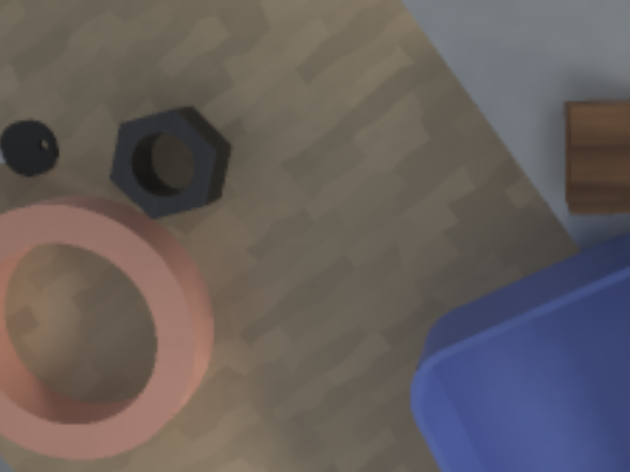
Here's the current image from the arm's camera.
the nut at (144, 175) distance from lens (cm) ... 38.8
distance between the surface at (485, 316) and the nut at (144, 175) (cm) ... 14.6
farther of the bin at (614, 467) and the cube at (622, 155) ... bin
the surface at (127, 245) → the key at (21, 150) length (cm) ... 6.4
